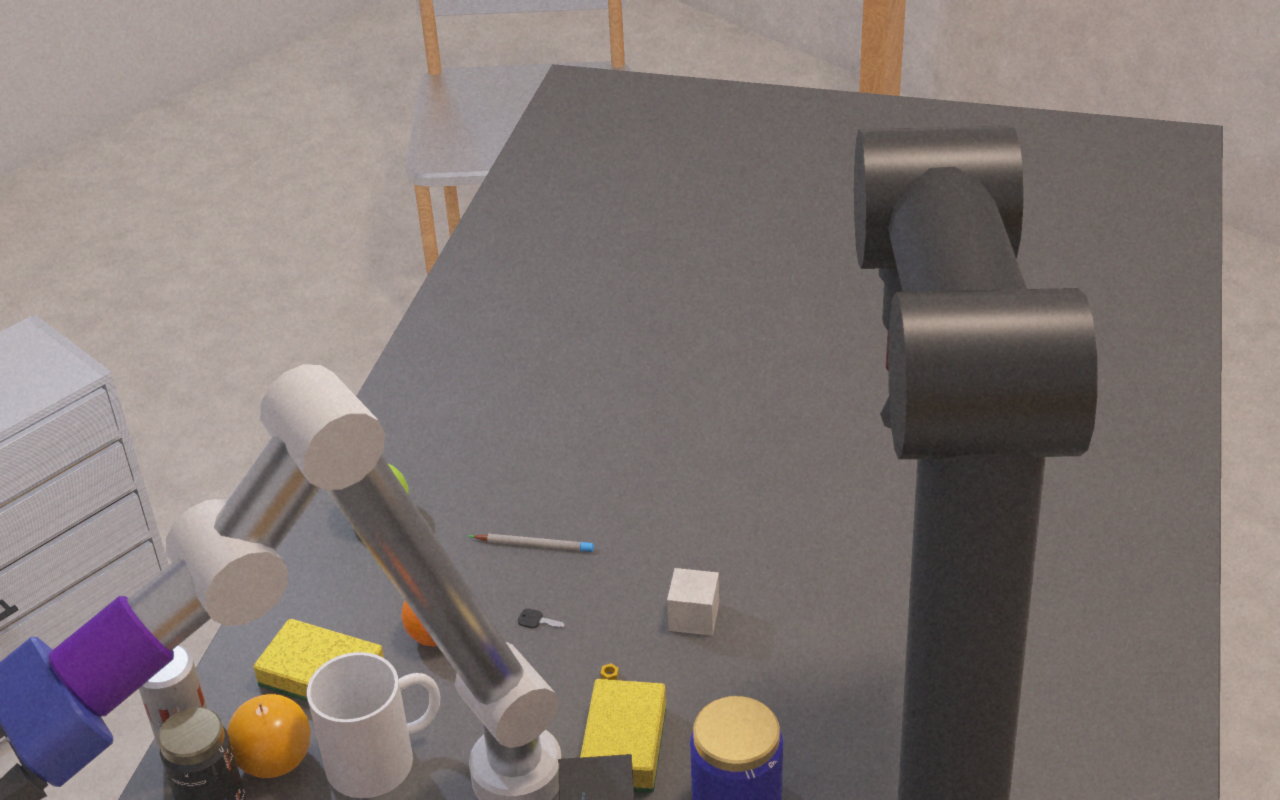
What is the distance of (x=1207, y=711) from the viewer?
5.449 ft

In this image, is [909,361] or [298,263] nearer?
[909,361]

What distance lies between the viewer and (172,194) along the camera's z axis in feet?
13.663

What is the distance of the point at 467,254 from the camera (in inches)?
90.35

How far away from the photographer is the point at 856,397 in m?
2.039

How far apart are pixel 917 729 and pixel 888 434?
0.750 m

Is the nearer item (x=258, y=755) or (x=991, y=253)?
(x=991, y=253)

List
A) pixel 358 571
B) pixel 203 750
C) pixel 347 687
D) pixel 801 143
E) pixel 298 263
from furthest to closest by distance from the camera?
pixel 298 263
pixel 801 143
pixel 358 571
pixel 347 687
pixel 203 750

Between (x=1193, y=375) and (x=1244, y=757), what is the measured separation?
98.2 cm

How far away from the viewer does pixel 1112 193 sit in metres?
2.345

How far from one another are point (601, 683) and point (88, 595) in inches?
58.30

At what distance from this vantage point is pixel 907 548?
1.844 metres

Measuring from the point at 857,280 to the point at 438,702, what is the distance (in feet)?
2.814

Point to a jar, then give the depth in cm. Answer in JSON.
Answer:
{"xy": [199, 757], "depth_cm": 153.6}

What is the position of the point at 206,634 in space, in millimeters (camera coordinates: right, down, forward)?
(-757, 409, 3058)

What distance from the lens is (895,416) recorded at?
114.6cm

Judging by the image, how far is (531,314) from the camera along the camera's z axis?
2188mm

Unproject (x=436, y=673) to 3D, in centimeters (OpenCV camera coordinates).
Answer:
(-20.2, 27.1, 173.6)
